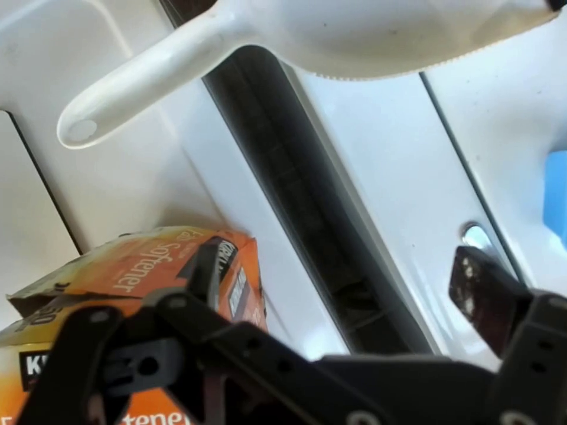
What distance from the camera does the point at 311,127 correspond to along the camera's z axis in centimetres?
34.4

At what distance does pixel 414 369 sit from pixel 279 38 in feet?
0.836

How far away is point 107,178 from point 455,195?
0.278 meters

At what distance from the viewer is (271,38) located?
28.2cm

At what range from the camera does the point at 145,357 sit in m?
0.110

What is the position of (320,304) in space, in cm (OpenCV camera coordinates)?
(3.0, 7.7, 36.5)

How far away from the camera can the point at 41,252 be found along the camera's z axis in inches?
13.66

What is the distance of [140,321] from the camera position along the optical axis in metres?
0.112

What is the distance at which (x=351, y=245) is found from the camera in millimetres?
368

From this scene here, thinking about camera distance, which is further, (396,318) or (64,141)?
(396,318)

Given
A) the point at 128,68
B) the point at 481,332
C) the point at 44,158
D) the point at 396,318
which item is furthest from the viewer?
the point at 396,318

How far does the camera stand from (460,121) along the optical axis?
34.1 centimetres

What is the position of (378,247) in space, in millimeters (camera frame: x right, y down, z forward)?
(78, 29, 365)

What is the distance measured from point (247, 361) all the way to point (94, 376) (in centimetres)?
3.1

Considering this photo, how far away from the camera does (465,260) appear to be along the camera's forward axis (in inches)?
6.08

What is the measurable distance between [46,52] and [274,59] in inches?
6.88

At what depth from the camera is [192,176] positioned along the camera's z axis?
341mm

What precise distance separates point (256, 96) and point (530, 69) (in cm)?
20.3

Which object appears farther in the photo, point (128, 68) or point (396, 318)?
point (396, 318)

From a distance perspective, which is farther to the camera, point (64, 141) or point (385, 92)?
point (385, 92)

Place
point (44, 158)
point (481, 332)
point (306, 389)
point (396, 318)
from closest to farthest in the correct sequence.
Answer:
1. point (306, 389)
2. point (481, 332)
3. point (44, 158)
4. point (396, 318)

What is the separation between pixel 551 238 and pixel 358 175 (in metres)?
0.161

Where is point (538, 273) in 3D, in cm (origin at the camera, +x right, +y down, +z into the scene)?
(20.5, 5.0, 36.6)
